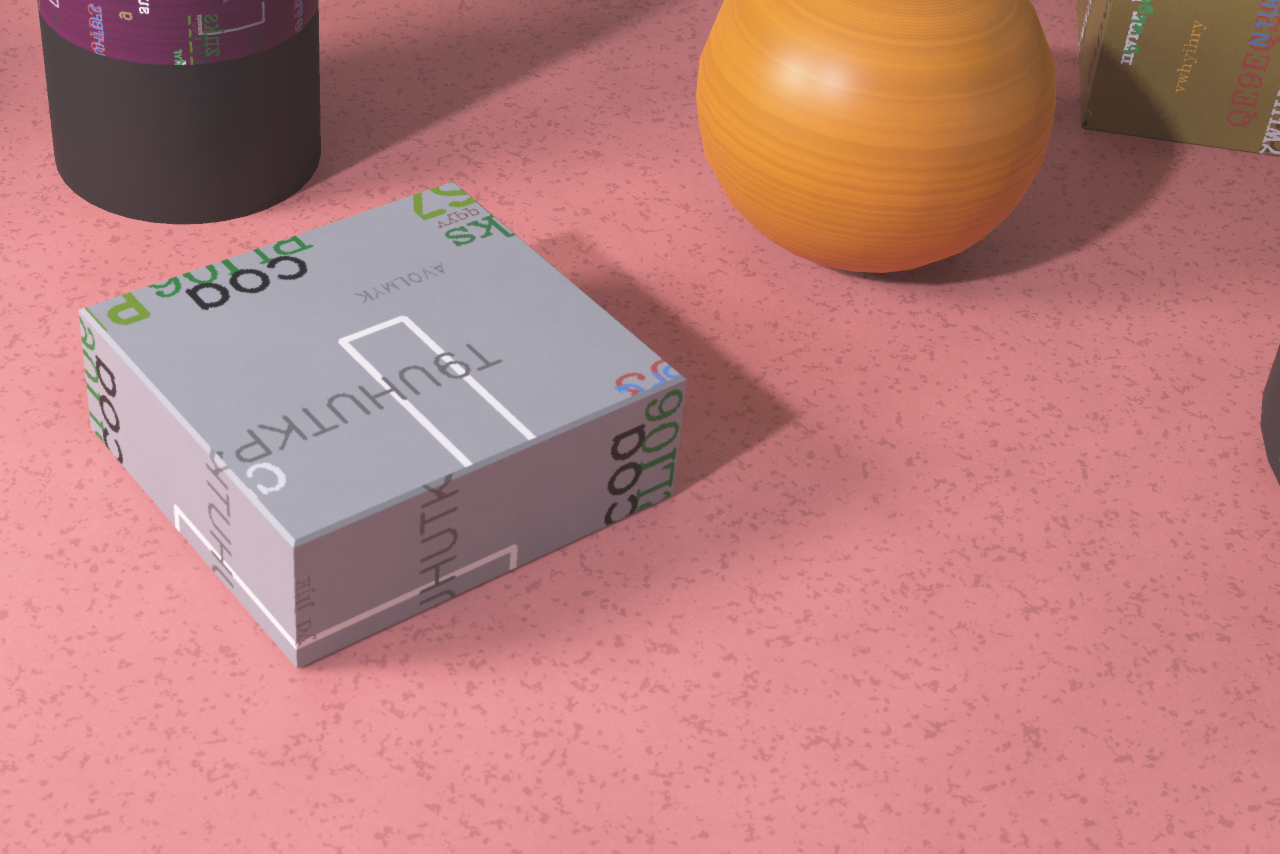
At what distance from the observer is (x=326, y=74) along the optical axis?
0.526m

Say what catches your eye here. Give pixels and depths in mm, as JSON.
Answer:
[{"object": "box", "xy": [379, 414], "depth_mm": 382}]

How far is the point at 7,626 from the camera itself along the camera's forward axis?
376 millimetres

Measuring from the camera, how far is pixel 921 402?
1.462 ft

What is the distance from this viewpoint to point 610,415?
0.389 metres

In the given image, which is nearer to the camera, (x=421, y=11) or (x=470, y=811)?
(x=470, y=811)

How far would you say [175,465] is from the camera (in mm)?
386

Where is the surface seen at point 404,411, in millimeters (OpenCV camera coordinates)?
(-42, -3, 383)

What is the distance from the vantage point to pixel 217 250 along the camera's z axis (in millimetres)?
467

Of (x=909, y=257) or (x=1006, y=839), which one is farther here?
(x=909, y=257)

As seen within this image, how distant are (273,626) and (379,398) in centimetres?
4.4

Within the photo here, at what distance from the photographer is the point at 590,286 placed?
0.468m

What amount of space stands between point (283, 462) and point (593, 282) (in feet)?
0.385

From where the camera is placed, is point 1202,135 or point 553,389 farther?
point 1202,135

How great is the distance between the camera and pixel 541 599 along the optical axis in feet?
1.287

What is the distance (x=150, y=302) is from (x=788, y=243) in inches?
5.41

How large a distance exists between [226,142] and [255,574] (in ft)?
0.415

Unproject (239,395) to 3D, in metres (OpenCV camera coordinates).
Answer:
(-0.071, -0.006, 0.383)
